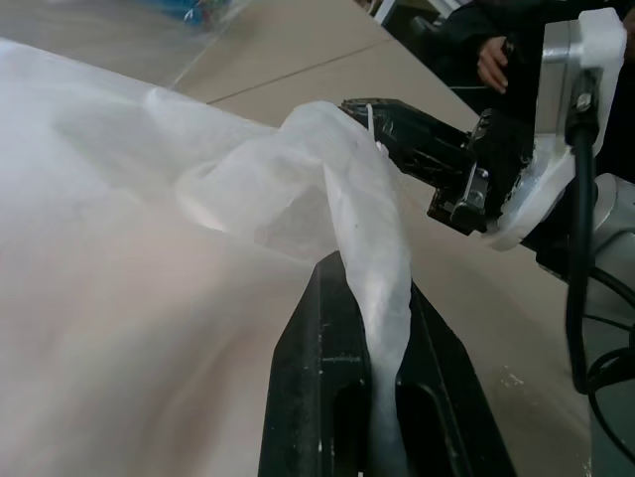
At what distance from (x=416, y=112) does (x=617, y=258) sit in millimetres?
114

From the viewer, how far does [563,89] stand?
14.7 centimetres

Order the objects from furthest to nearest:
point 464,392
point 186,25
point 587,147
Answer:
point 186,25 > point 587,147 > point 464,392

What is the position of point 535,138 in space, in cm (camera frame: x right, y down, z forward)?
(9.3, -4.3, 16.5)

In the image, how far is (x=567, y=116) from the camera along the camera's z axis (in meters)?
0.149

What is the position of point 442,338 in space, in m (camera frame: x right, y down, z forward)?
(0.020, 0.016, 0.063)

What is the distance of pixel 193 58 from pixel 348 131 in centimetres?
21.8

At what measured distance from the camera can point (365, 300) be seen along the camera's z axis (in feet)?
0.218

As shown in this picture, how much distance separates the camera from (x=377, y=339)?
0.204ft

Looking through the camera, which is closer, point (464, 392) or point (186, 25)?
point (464, 392)

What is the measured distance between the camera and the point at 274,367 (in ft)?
0.210

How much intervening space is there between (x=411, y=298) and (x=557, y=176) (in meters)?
0.128

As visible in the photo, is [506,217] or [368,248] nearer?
[368,248]

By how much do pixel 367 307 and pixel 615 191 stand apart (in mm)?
174

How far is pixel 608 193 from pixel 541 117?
2.28 inches

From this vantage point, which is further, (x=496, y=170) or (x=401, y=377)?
(x=496, y=170)

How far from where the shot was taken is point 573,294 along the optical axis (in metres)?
0.146

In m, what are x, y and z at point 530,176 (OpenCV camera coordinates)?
(0.091, -0.027, 0.167)

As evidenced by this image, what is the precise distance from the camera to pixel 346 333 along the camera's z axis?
63 mm

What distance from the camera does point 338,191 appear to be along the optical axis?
0.083 metres

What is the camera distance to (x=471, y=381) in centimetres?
5.8

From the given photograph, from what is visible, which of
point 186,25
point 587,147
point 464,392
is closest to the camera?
point 464,392

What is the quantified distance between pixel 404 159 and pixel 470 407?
0.486ft
